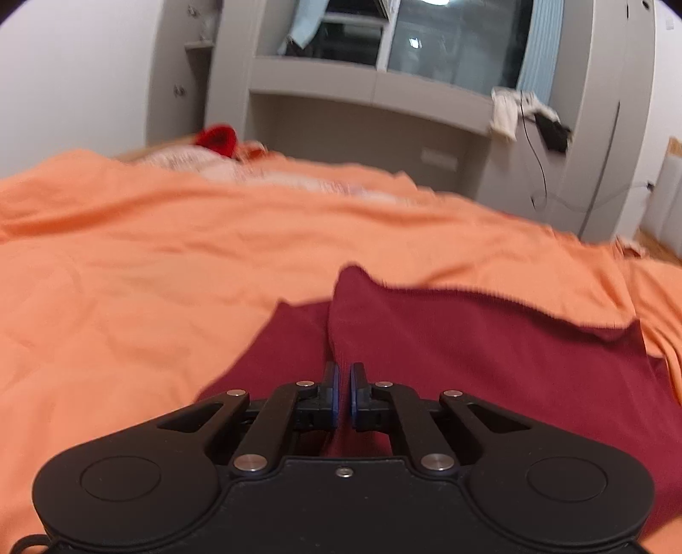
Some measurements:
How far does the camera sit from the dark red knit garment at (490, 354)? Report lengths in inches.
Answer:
about 7.8 in
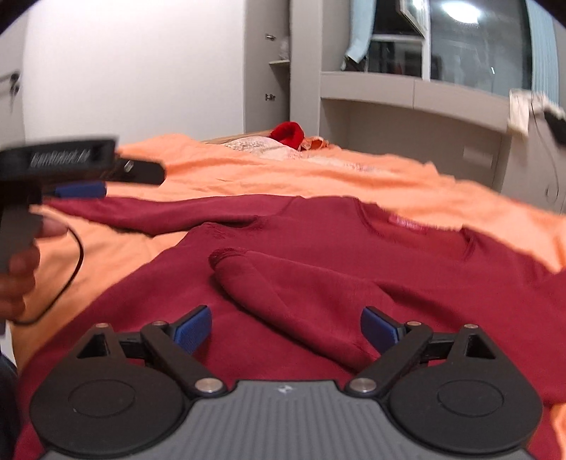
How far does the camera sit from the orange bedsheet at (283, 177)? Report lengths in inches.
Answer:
about 19.5 in
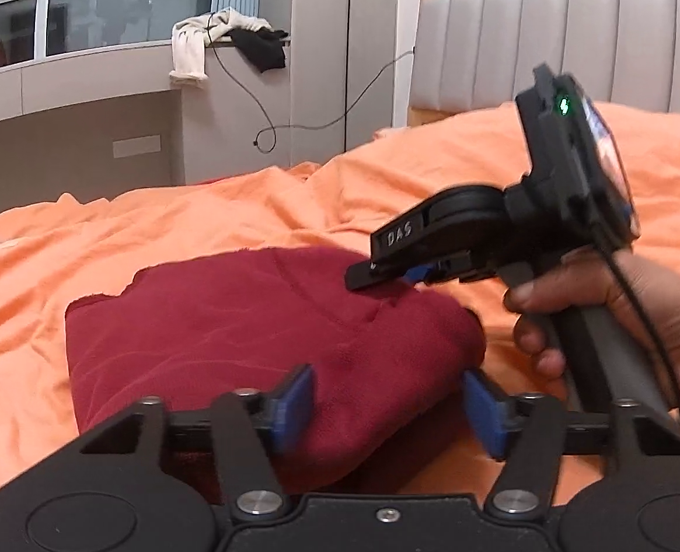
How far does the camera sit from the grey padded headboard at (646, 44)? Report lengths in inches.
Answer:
about 28.2 in
